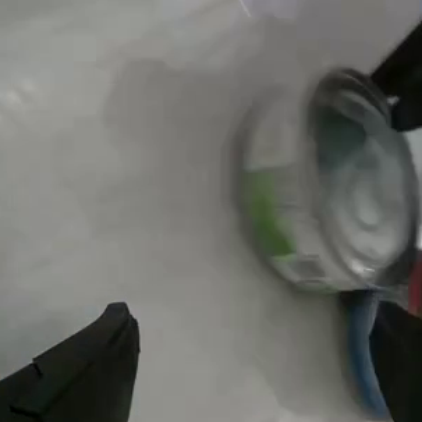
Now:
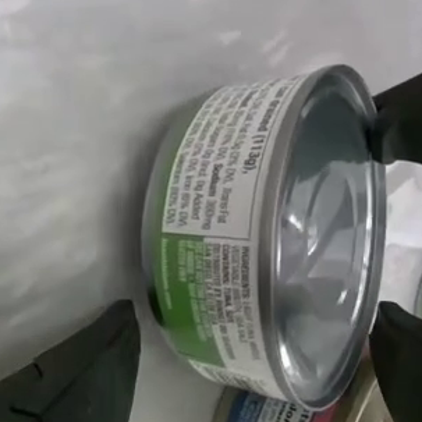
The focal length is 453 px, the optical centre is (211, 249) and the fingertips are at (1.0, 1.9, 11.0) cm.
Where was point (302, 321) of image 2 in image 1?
[361, 238]
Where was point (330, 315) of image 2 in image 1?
[387, 227]
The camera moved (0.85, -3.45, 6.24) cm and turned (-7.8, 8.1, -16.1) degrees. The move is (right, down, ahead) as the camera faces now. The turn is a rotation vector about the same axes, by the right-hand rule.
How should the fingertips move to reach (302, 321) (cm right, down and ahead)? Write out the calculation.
Match in image 1: (361, 238)
Lens distortion: small
With the camera's turn undone = (361, 238) rotated by (7.8, -8.1, 16.1) degrees = (300, 210)
Disparity in y = 210 - 321 = -111 px
Pixels from centre = 210 - 249 = -39 px
Depth = (focal length * move down - pixels from centre * move ahead) / disparity = (453 * (-3.45) - (-39) * 6.24) / (-111) = (-1562.85 - (-243.36)) / (-111) = -1319.49 / (-111) = 11.9 cm
Right of the camera = (x - centre x) * depth / focal length = (302 - 211) * 11.9 / 453 = 2.4 cm
Down from the camera = (y - centre y) * depth / focal length = (321 - 249) * 11.9 / 453 = 1.9 cm
Offset = (right, down, depth) - fingertips = (2.4, 1.9, 11.9) - (1.0, 1.9, 11.0) = (1.4, 0.0, 0.9) cm
Between the fingers? maybe
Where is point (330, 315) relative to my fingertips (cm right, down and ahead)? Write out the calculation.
Match in image 1: (387, 227)
Lens distortion: small
With the camera's turn undone = (387, 227) rotated by (7.8, -8.1, 16.1) degrees = (326, 207)
Disparity in y = 207 - 315 = -108 px
Pixels from centre = 207 - 249 = -42 px
Depth = (focal length * move down - pixels from centre * move ahead) / disparity = (453 * (-3.45) - (-42) * 6.24) / (-108) = (-1562.85 - (-262.08)) / (-108) = -1300.77 / (-108) = 12.0 cm
Right of the camera = (x - centre x) * depth / focal length = (330 - 211) * 12.0 / 453 = 3.2 cm
Down from the camera = (y - centre y) * depth / focal length = (315 - 249) * 12.0 / 453 = 1.7 cm
Offset = (right, down, depth) - fingertips = (3.2, 1.7, 12.0) - (1.0, 1.9, 11.0) = (2.2, -0.2, 1.0) cm
Between the fingers? maybe
